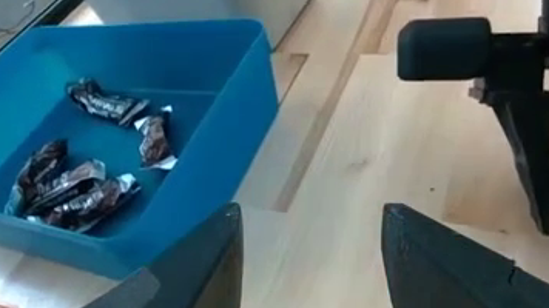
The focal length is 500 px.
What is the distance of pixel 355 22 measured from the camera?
42.3 centimetres

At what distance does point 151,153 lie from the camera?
13.91 inches

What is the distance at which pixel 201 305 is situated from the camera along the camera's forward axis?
6.8 cm

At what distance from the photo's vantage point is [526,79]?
220 mm

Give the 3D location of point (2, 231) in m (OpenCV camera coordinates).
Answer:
(-0.169, 0.048, 0.307)

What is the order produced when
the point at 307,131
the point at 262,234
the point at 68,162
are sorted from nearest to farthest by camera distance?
the point at 262,234 < the point at 307,131 < the point at 68,162

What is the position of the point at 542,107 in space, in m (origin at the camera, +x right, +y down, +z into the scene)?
(0.118, -0.021, 0.221)

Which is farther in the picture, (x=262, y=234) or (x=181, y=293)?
(x=262, y=234)

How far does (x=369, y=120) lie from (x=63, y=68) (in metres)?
0.295

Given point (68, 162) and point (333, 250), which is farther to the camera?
point (68, 162)

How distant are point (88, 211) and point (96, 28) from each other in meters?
0.165

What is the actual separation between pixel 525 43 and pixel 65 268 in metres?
0.297

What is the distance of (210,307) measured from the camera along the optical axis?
0.241 feet

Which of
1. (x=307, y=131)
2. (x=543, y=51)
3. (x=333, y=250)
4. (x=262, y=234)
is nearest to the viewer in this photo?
(x=543, y=51)

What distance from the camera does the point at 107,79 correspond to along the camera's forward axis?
0.449 metres

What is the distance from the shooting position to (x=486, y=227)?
0.260m

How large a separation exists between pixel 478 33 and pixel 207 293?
189 mm

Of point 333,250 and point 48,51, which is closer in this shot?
point 333,250

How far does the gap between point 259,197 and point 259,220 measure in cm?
1.8

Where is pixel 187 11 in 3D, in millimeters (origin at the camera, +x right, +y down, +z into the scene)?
(-71, -115, 399)

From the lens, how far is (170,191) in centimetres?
26.0

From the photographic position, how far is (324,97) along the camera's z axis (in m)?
0.367

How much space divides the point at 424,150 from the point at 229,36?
158 mm
